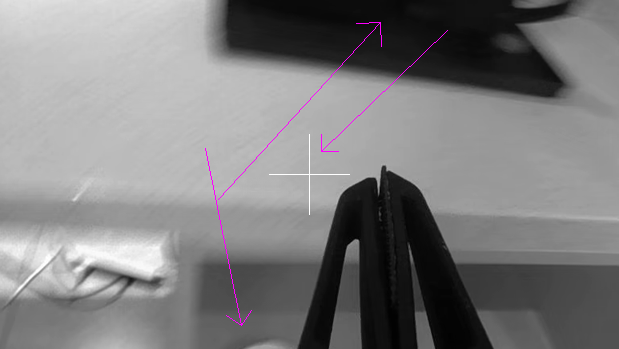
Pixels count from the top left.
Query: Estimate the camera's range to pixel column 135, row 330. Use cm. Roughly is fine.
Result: Approximately 119 centimeters
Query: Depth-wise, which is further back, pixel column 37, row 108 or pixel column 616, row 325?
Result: Pixel column 616, row 325
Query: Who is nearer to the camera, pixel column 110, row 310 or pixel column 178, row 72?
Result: Pixel column 178, row 72
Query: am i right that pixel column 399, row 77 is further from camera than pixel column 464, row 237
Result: Yep
